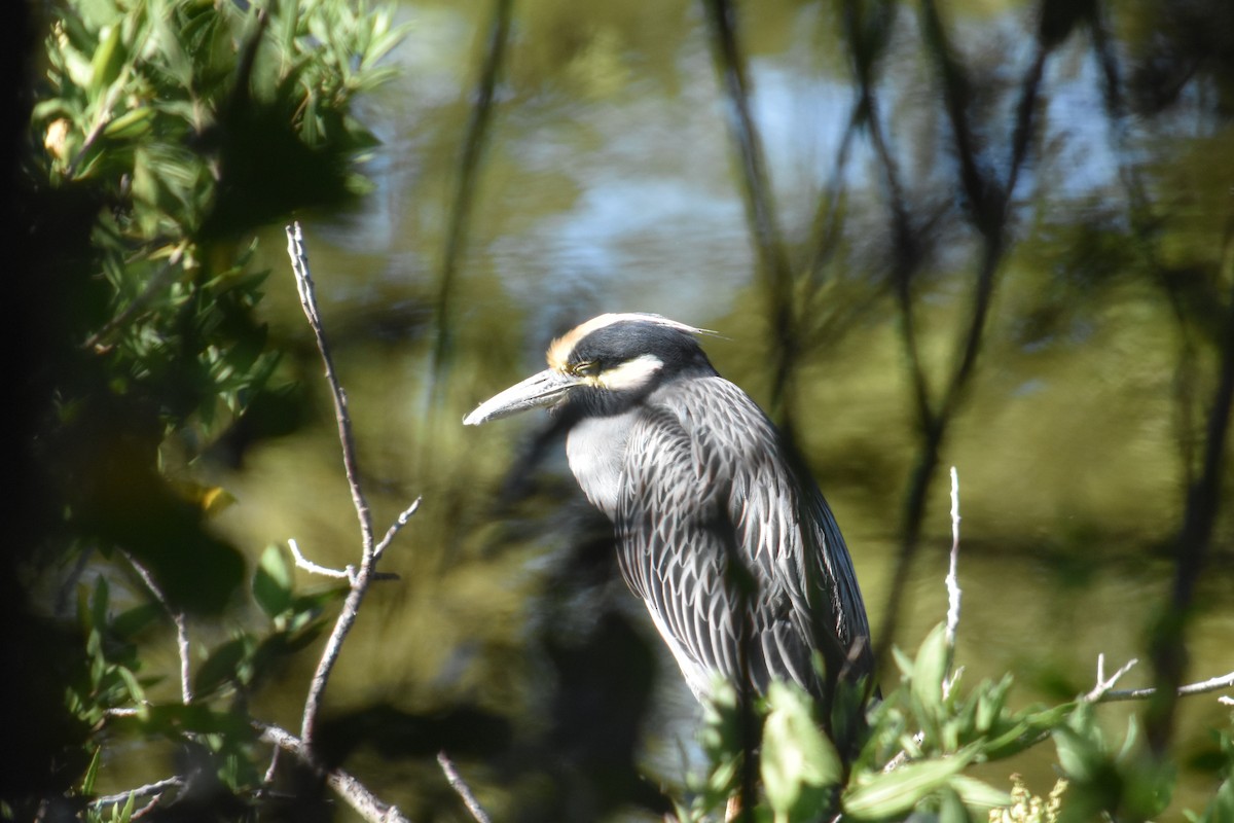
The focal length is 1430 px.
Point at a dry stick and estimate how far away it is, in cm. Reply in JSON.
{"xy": [352, 485], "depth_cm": 87.9}
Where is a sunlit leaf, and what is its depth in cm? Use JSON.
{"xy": [795, 750], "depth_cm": 74.9}
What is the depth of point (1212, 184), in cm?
94.0
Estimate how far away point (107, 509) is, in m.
0.661
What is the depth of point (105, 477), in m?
0.663
